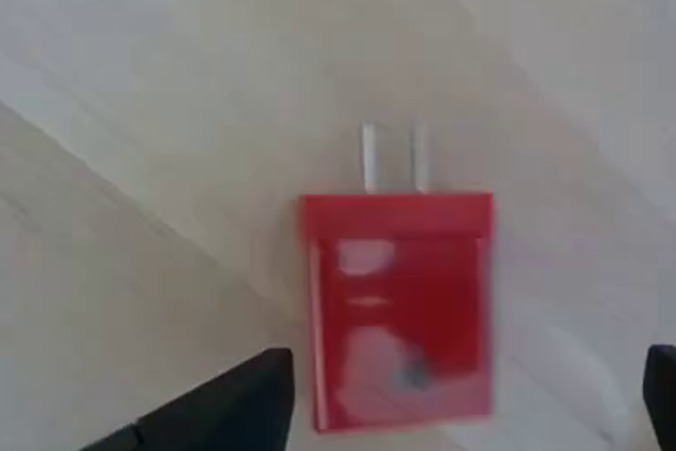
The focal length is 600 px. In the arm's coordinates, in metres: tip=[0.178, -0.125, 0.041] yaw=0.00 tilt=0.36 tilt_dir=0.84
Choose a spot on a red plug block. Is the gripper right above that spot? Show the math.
Red plug block: pixel (400, 246)
Where the gripper would land: (407, 321)
Offset right in the picture: about -0.004 m
Offset up in the picture: about 0.021 m
Picture right, in the arm's axes = (cos(yaw), sin(yaw)) = (cos(0.00), sin(0.00)) = (1.000, 0.000)
Picture up, in the arm's axes = (-sin(yaw), cos(yaw)) = (0.000, 1.000)
Move = offset right * picture right + offset up * picture up = -0.004 * (1.000, 0.000) + 0.021 * (0.000, 1.000) = (-0.004, 0.021) m
Target = tip + move = (0.178, -0.125) + (-0.004, 0.021) = (0.174, -0.104) m
Length of the move = sqrt((-0.004)^2 + 0.021^2) = 0.021 m
Lined up (within 0.02 m)? 0.021 >= 0.02, so no
